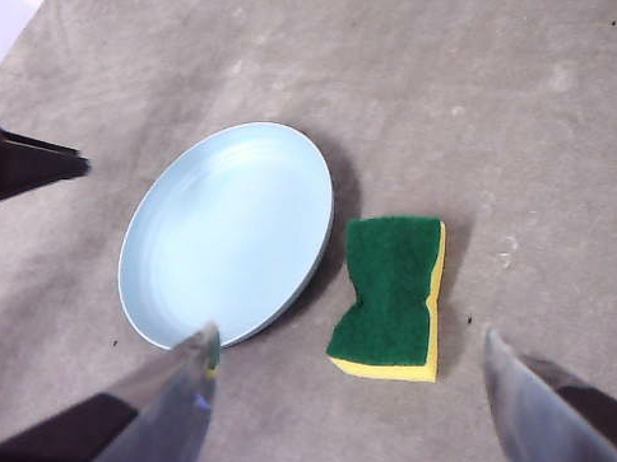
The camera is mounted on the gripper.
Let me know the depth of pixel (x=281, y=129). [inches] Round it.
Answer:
I'd estimate 19 in.
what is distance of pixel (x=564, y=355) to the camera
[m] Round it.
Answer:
Close to 0.32 m.
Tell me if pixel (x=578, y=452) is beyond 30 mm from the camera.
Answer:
yes
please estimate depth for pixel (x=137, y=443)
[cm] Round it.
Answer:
Approximately 9 cm.
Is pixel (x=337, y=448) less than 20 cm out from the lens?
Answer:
no
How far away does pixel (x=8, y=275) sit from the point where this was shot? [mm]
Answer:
Its depth is about 614 mm.
